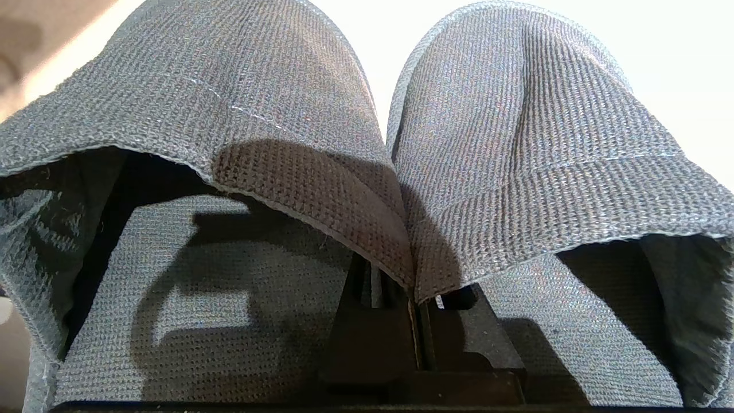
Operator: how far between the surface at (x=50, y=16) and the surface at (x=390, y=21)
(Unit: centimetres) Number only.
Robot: 44.6
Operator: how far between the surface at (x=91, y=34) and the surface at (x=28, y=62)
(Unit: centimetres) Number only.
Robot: 9.2
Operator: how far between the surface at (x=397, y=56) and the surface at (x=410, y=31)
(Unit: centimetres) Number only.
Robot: 3.6
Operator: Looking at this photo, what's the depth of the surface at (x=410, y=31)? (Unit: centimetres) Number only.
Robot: 50.1
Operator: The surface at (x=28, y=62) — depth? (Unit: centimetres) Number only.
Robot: 48.9
